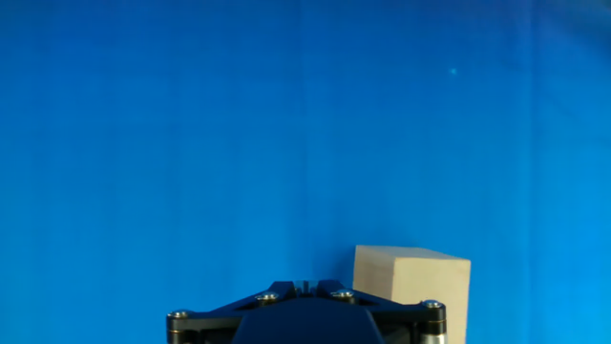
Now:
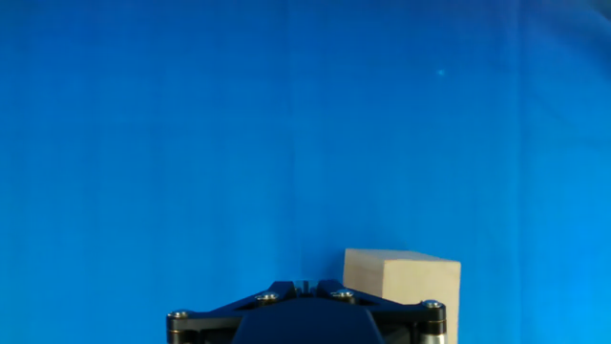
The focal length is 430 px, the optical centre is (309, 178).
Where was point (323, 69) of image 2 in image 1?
[334, 70]
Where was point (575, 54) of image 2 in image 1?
[586, 52]
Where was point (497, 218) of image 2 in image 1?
[507, 216]
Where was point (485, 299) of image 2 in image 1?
[495, 296]
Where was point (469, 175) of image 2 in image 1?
[479, 174]
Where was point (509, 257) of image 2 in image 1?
[519, 255]
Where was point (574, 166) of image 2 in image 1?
[585, 164]
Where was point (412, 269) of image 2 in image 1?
[422, 267]
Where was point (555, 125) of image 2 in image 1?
[566, 123]
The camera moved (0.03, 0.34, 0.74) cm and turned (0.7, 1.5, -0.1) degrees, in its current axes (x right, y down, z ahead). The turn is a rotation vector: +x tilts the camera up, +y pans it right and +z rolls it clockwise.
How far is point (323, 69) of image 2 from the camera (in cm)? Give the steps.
Match in image 1: (334, 70)
Lens distortion: small
With the camera's turn undone = (334, 70) rotated by (-0.7, -1.5, 0.1) degrees = (323, 76)
Disparity in y = 76 - 69 = 7 px, too small to triangulate
Depth ≈ 32.6 cm
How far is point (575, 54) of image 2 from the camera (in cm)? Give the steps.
Match in image 1: (586, 52)
Lens distortion: small
With the camera's turn undone = (586, 52) rotated by (-0.7, -1.5, 0.1) degrees = (570, 60)
Disparity in y = 60 - 54 = 6 px, too small to triangulate
Depth ≈ 41.9 cm
